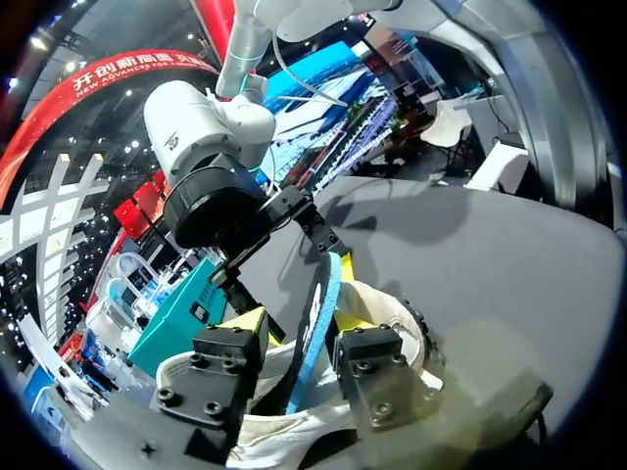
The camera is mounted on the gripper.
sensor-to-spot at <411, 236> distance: 28.9 cm
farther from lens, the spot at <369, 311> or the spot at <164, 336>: the spot at <164, 336>
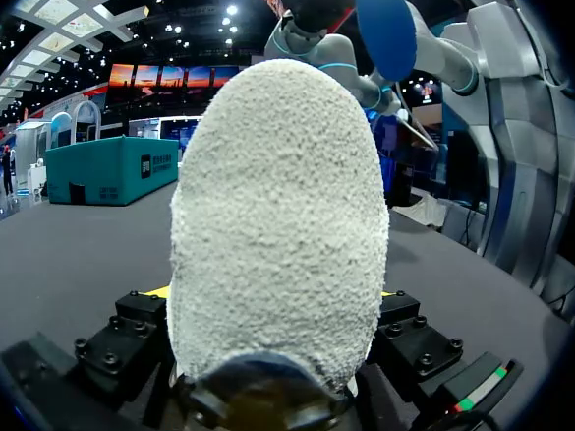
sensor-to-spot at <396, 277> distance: 18.7 cm
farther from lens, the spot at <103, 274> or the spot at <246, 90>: the spot at <103, 274>
